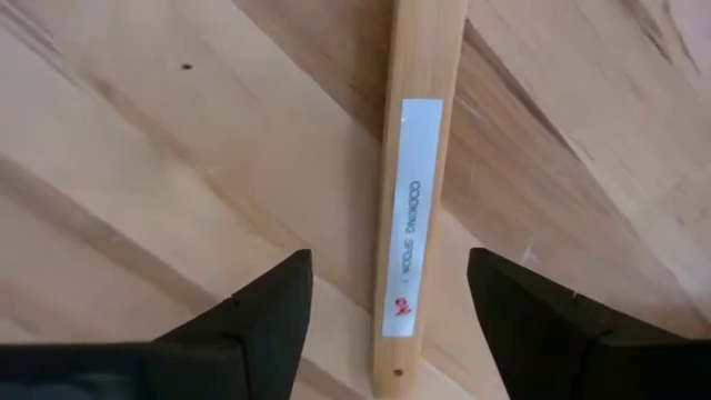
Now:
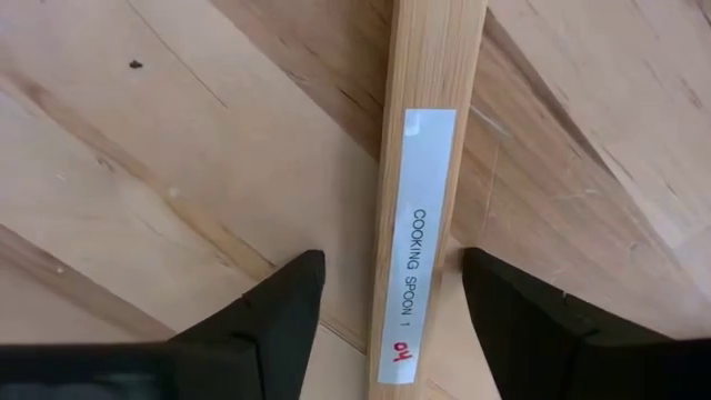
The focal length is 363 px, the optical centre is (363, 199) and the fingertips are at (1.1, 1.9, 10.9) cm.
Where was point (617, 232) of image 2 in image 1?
[582, 204]
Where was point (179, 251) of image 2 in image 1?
[216, 223]
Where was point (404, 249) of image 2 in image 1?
[402, 216]
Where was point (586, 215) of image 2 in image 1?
[555, 189]
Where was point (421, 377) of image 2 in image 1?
[419, 329]
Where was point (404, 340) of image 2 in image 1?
[404, 296]
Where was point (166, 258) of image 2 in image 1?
[205, 229]
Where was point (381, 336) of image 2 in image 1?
[384, 294]
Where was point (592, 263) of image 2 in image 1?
[562, 232]
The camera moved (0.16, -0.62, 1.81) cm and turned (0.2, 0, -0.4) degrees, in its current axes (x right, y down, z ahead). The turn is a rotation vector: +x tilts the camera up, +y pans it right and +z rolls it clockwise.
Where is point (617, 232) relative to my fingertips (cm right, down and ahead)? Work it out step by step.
Match in image 1: (582, 204)
Lens distortion: small
With the camera's turn undone = (582, 204) rotated by (-0.2, 0, 0.4) degrees = (582, 207)
Disparity in x = 582 − 617 = -35 px
Pixels from centre = 582 − 363 = 219 px
Depth = (focal length × move right − pixels from centre × move ahead) ÷ disparity = (363 × 0.16 − 219 × 1.81) ÷ (-35) = (58.08 − 396.39) ÷ (-35) = -338.31 ÷ (-35) = 9.7 cm
Right of the camera = (x − centre x) × depth ÷ focal length = (617 − 363) × 9.7 ÷ 363 = 6.8 cm
Down from the camera = (y − centre y) × depth ÷ focal length = (232 − 199) × 9.7 ÷ 363 = 0.9 cm
From the fingertips = (right, down, depth) − fingertips = (6.8, 0.9, 9.7) − (1.1, 1.9, 10.9) = (5.7, -1.0, -1.2) cm
Between the fingers? no
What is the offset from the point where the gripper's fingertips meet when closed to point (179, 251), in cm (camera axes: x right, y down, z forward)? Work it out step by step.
Match in image 1: (216, 223)
Lens distortion: small
With the camera's turn undone = (216, 223) rotated by (-0.2, 0, 0.4) degrees = (216, 223)
Disparity in x = 216 − 179 = 37 px
Pixels from centre = 216 − 363 = -147 px
Depth = (focal length × move right − pixels from centre × move ahead) ÷ disparity = (363 × 0.16 − (-147) × 1.81) ÷ 37 = (58.08 − (-266.07)) ÷ 37 = 324.15 ÷ 37 = 8.8 cm
Right of the camera = (x − centre x) × depth ÷ focal length = (179 − 363) × 8.8 ÷ 363 = -4.5 cm
Down from the camera = (y − centre y) × depth ÷ focal length = (251 − 199) × 8.8 ÷ 363 = 1.3 cm
From the fingertips = (right, down, depth) − fingertips = (-4.5, 1.3, 8.8) − (1.1, 1.9, 10.9) = (-5.6, -0.6, -2.1) cm
Between the fingers? no
